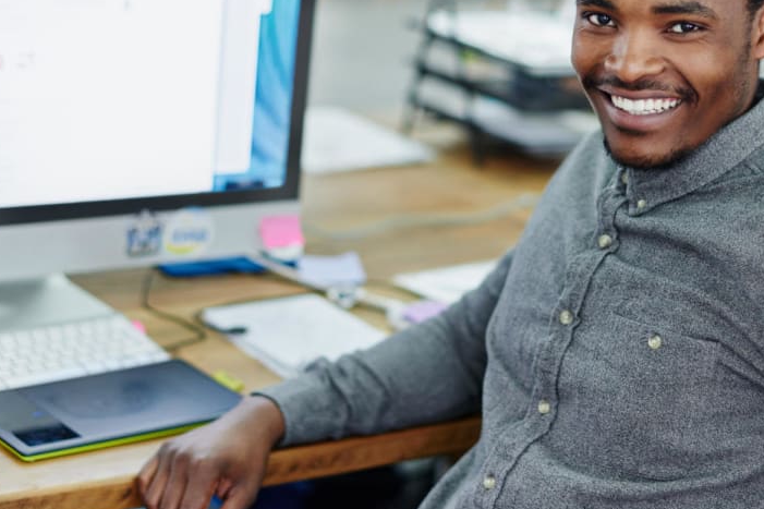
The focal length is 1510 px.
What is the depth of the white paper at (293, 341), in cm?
171.2
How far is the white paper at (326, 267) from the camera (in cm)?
191.7
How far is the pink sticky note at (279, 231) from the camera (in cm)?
183.3
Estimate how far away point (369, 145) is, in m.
2.572
